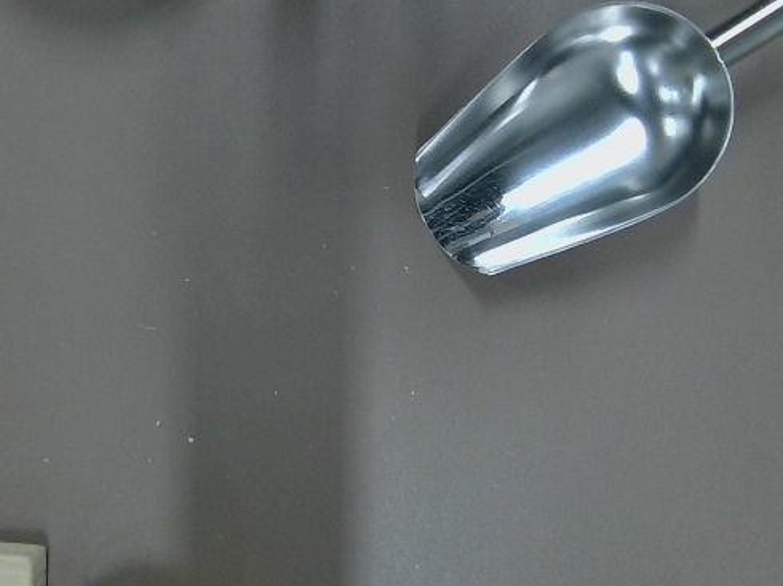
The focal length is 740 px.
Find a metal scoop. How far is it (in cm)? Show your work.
Pixel: (604, 123)
Edge pixels: (612, 4), (697, 186)
Size in pixels = √((697 - 612)² + (186 - 4)²) = 201 px
True size ≈ 9.2 cm
Distance from the camera = focal length × true size / size in pixels = 740 × 9.2 / 201 = 33.9 cm
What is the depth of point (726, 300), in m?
0.362
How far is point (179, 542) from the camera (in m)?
0.385
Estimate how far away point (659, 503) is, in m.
0.362
